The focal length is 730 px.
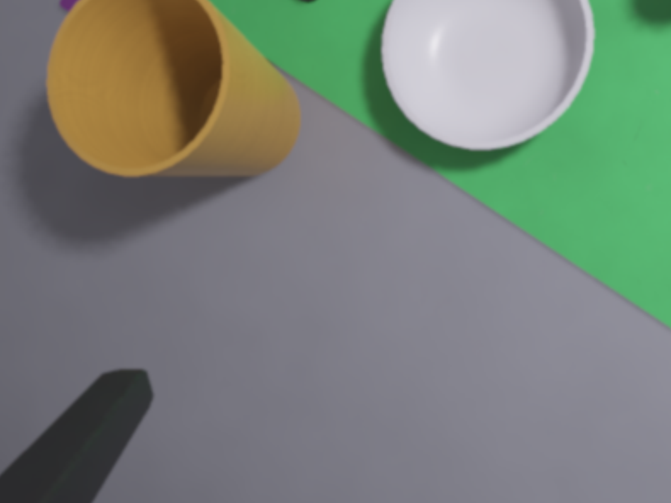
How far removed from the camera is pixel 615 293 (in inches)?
13.19

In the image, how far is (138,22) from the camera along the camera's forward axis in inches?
14.35

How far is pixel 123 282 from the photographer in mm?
445

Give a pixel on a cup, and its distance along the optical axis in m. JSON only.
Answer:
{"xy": [165, 85], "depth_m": 0.400}

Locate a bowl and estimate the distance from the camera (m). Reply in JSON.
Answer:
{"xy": [488, 41], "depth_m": 0.360}

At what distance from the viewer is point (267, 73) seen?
0.361 meters

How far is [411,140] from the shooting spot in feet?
1.242

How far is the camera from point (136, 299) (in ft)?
1.447

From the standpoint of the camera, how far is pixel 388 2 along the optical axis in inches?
15.24

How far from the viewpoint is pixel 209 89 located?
0.422 meters
